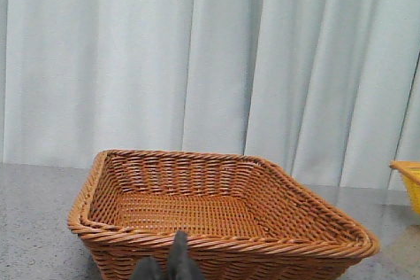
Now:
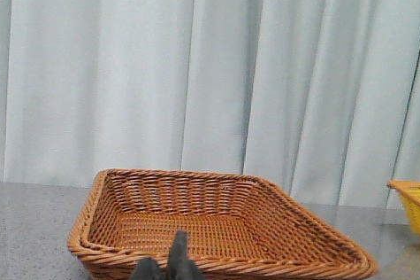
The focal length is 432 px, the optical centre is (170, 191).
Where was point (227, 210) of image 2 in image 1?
[228, 191]
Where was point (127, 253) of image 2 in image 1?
[128, 232]
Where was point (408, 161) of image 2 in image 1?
[411, 142]
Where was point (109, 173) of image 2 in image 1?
[109, 153]
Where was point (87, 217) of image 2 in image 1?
[88, 196]
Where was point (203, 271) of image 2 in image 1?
[204, 250]
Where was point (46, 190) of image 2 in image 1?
[46, 172]
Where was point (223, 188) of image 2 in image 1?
[224, 168]
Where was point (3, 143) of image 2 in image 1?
[2, 123]
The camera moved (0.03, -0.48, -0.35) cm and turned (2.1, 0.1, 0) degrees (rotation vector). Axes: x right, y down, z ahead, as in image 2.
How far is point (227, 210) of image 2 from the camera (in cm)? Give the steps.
Match in image 1: (228, 191)
Lens distortion: small
Without the rotation = (228, 191) rotated by (-2.1, -0.1, 0) degrees = (227, 207)
Parallax in y = 207 - 210 = -3 px, too small to triangulate
Depth ≈ 63.2 cm
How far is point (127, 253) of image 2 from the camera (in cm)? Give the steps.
Match in image 1: (128, 232)
Lens distortion: small
Without the rotation = (128, 232) rotated by (-2.1, -0.1, 0) degrees = (127, 248)
Parallax in y = 248 - 253 = -5 px, too small to triangulate
Depth ≈ 30.8 cm
